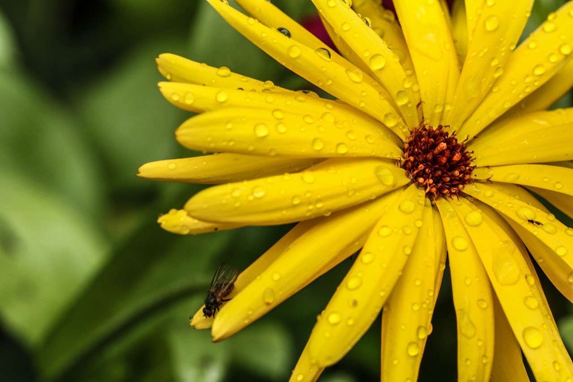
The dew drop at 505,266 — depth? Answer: About 3.8 inches
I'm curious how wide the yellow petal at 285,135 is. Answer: About 0.2 inches
